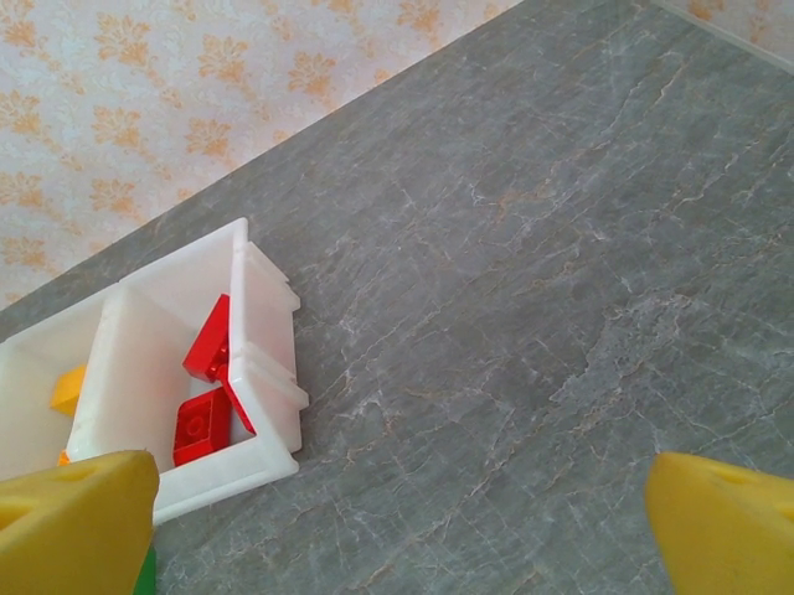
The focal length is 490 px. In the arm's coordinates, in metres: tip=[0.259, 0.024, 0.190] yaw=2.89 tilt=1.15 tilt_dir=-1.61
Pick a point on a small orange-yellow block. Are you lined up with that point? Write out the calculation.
Small orange-yellow block: at (70, 383)
Spot straight below the gripper: (568, 579)
Error right in the picture ≈ -0.375 m
Error up in the picture ≈ 0.157 m
Picture right, in the arm's axes = (cos(yaw), sin(yaw)) = (cos(2.89), sin(2.89)) = (-0.969, 0.249)
Picture up, in the arm's axes = (-sin(yaw), cos(yaw)) = (-0.249, -0.969)
Move = error right × picture right + error up × picture up = -0.375 × (-0.969, 0.249) + 0.157 × (-0.249, -0.969) = (0.324, -0.246) m
Goal = tip + move = (0.259, 0.024) + (0.324, -0.246) = (0.583, -0.222) m
Distance to move = √(0.324² + (-0.246)²) = 0.407 m
Lined up (within 0.02 m)? 0.407 ≥ 0.02, so no
